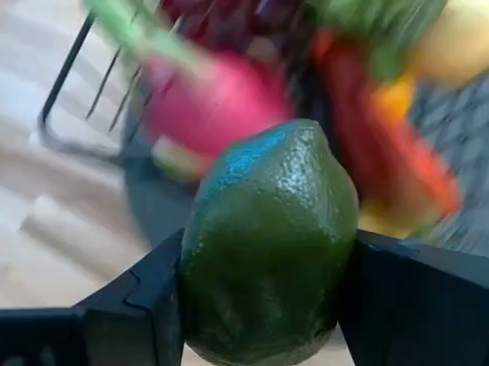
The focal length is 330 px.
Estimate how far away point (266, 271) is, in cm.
7.5
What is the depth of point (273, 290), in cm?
7.6
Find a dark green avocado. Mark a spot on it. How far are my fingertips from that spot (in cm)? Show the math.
Where the fingertips would meet: pixel (254, 240), depth ≈ 10.9 cm
Dark green avocado: pixel (269, 239), depth ≈ 7.4 cm
Forward = object depth - fingertip depth = 7.4 - 10.9 = -3.5 cm
Right of the fingertips ≈ 0.0 cm
Down from the fingertips ≈ -0.6 cm
Distance = sqrt(forward^2 + right^2 + down^2) = sqrt((-3.5)^2 + 0.0^2 + (-0.6)^2) = 3.6 cm
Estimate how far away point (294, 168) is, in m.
0.08
